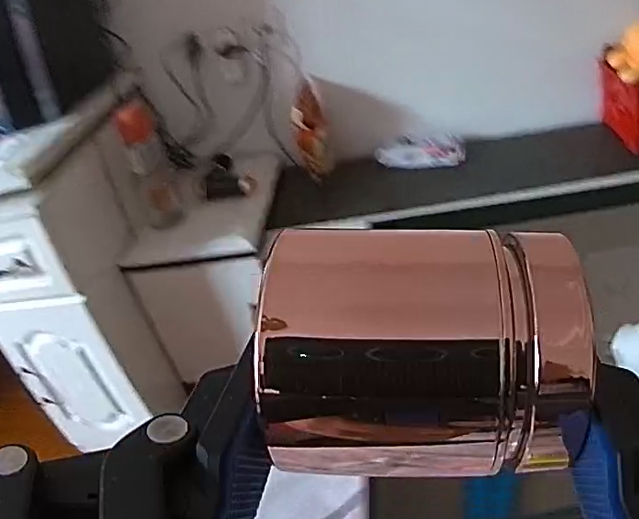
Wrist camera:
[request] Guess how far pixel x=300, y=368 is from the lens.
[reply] Close to 0.089 m.
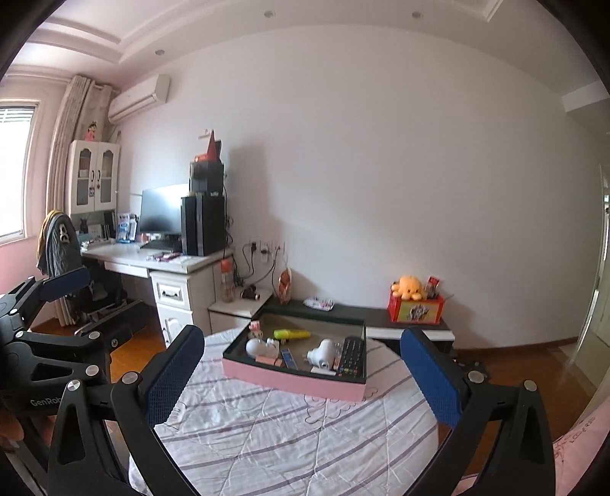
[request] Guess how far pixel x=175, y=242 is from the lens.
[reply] Close to 1.562 m.
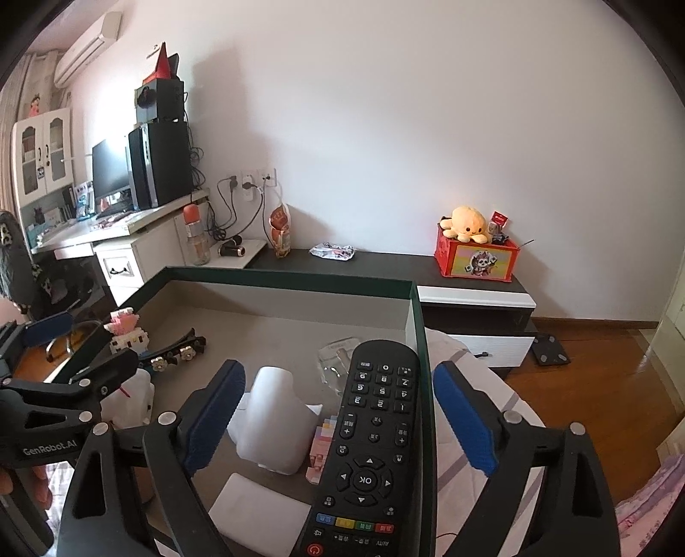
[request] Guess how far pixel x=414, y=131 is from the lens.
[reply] Close to 0.896 m.
